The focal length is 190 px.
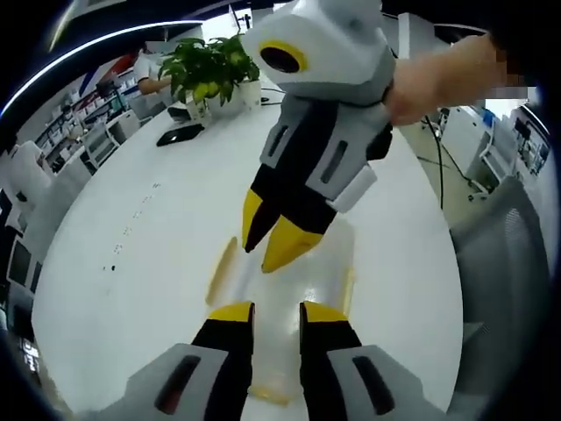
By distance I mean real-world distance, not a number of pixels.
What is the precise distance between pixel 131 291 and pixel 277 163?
29.0cm

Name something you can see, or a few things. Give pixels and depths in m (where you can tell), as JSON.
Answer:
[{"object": "clear rectangular plastic food container", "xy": [280, 281]}, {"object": "round white table", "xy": [131, 264], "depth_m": 0.236}, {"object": "potted green plant", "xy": [210, 66], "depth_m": 0.371}]

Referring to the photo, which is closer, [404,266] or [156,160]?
[404,266]

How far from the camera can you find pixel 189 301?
201 mm

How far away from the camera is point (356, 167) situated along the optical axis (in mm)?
88

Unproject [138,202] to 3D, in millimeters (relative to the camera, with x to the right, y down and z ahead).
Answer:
(-312, -34, 329)

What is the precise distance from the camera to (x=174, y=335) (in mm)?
171

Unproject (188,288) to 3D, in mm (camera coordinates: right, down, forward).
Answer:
(-117, 94, 211)

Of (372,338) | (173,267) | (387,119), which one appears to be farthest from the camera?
(173,267)

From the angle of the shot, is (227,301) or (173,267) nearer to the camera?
(227,301)

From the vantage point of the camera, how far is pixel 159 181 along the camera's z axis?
36.4cm

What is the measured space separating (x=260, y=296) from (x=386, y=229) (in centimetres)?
19.8

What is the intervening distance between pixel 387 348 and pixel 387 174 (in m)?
0.30

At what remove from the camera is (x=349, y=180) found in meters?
0.09

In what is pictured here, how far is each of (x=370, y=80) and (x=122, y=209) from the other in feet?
1.62

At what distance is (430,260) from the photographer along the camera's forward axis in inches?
7.78

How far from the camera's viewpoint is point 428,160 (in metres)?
1.69

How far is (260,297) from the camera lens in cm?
20.1
